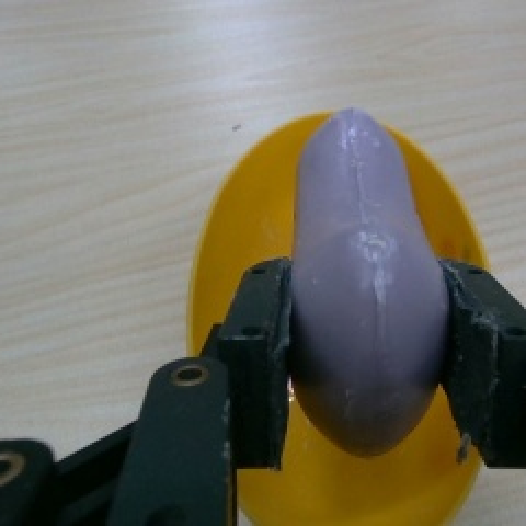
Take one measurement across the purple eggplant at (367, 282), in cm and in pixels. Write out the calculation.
Physical size ≈ 2.8 cm
Edges: (292, 282), (443, 282)
Apparent size = 443 - 292 = 151 px
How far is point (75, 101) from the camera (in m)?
0.249
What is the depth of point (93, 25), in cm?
28.7
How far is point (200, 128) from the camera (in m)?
0.238
